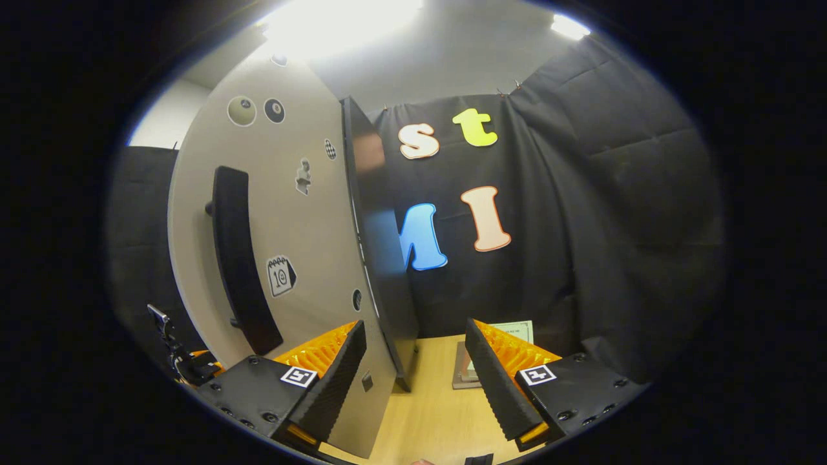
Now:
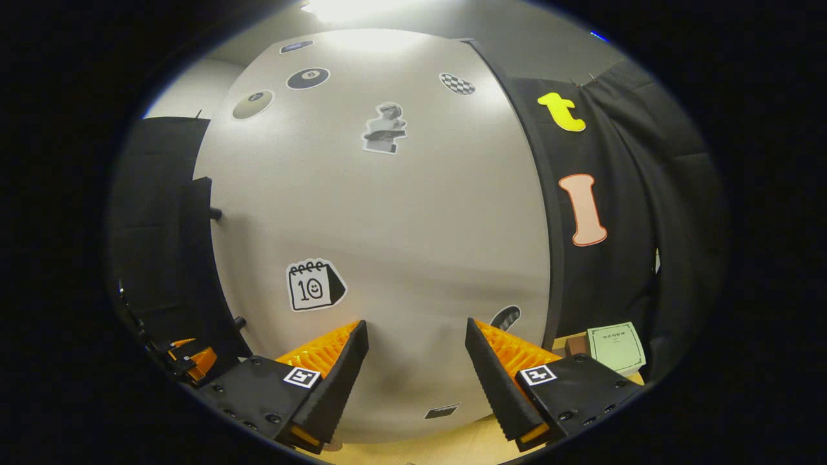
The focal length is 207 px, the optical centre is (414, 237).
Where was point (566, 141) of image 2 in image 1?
[473, 157]
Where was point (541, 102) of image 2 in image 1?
[455, 121]
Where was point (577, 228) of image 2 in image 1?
[479, 236]
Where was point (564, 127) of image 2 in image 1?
[474, 143]
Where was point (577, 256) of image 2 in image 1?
[481, 260]
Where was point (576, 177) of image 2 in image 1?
[478, 190]
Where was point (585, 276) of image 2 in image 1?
[491, 275]
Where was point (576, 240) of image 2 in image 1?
[478, 246]
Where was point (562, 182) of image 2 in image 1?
[463, 196]
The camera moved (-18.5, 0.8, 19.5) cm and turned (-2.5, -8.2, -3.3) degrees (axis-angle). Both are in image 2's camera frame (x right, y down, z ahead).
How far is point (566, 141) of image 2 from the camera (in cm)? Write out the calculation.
In image 1: (473, 157)
Lens distortion: too large to triangulate
Estimated depth ≈ 52.6 cm
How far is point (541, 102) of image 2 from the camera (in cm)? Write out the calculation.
In image 1: (455, 121)
Lens distortion: too large to triangulate
Estimated depth ≈ 54.9 cm
